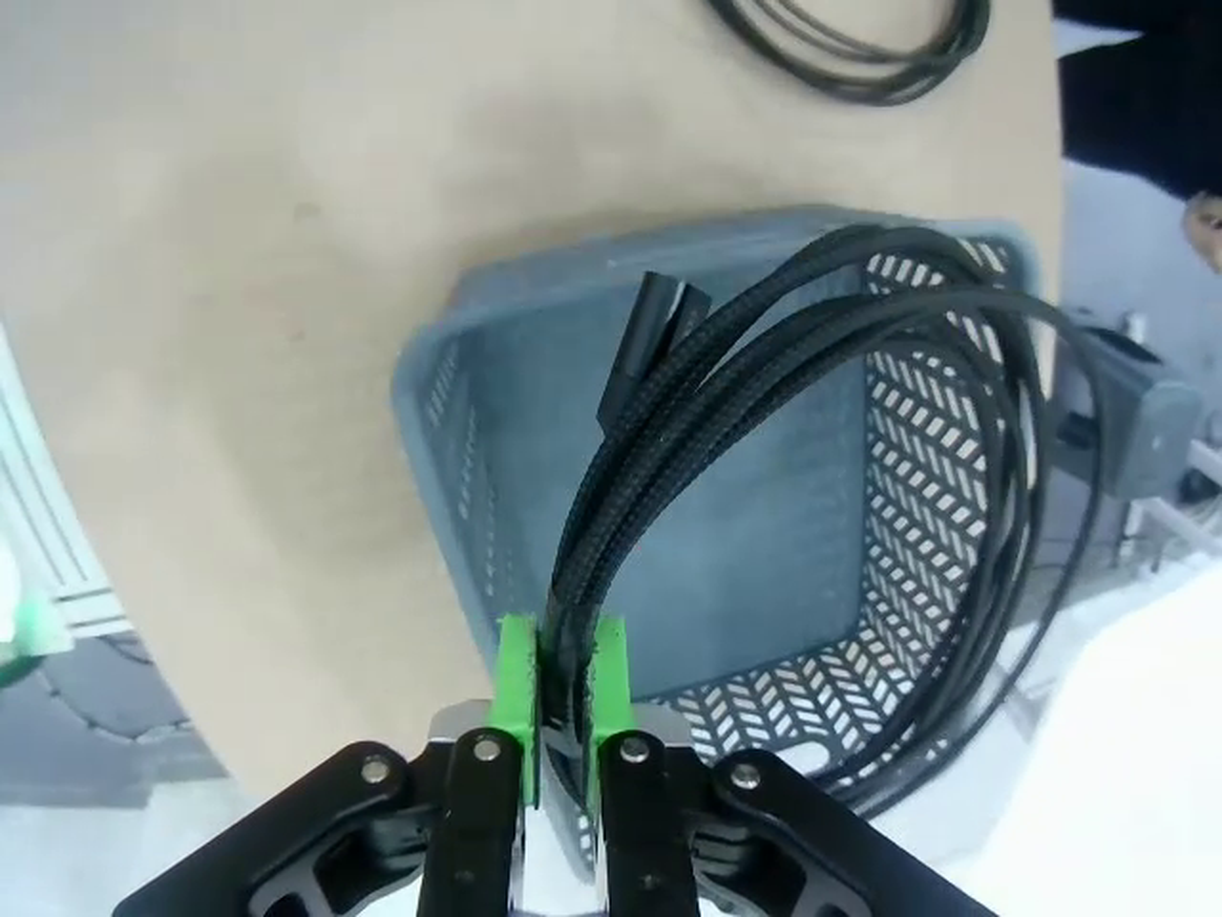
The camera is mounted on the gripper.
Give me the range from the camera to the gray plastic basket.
41.4 cm.
